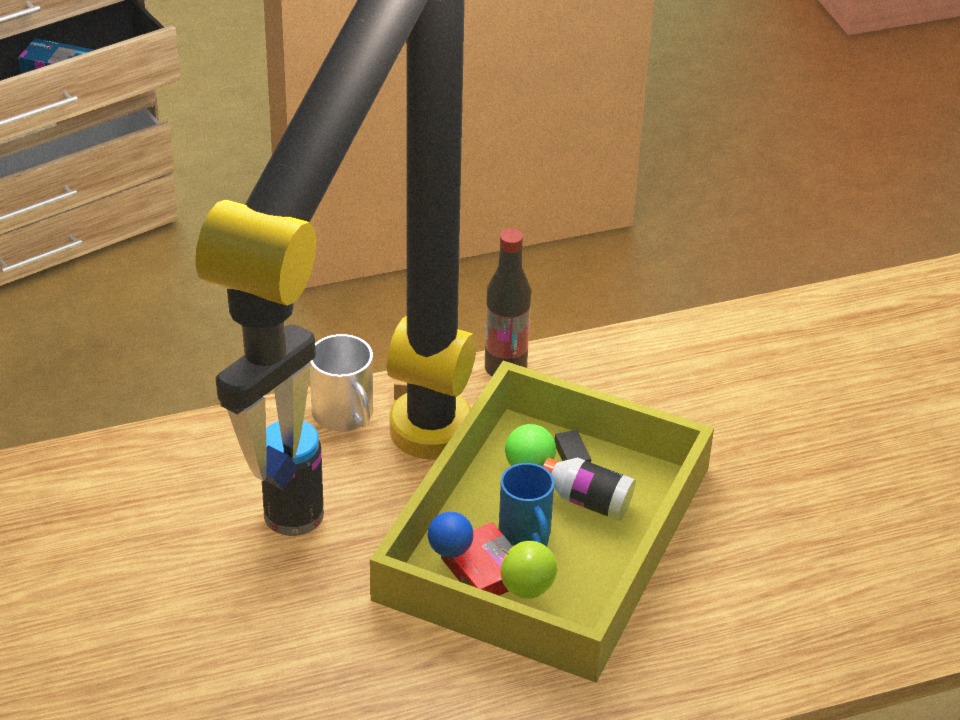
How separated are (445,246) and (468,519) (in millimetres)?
367

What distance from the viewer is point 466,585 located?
2406mm

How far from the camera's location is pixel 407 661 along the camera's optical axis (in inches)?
95.01

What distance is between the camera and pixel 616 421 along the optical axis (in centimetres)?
266.9

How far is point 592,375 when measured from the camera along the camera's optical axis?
2.803 metres

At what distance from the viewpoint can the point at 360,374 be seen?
2.652 meters

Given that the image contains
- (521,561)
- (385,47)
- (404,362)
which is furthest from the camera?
(404,362)

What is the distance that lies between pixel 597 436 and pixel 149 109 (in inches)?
66.30

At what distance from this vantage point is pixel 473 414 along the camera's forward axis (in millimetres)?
2628

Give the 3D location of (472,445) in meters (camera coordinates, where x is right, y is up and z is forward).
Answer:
(-0.010, -0.112, 2.644)

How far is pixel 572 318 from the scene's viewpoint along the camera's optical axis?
3943 millimetres

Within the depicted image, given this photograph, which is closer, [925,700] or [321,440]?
[321,440]

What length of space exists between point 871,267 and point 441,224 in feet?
6.078

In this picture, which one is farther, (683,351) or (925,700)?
(925,700)

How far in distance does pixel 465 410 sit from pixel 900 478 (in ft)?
1.912

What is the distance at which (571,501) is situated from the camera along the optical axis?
8.483 ft

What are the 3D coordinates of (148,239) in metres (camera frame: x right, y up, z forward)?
(-0.673, 0.245, 4.094)
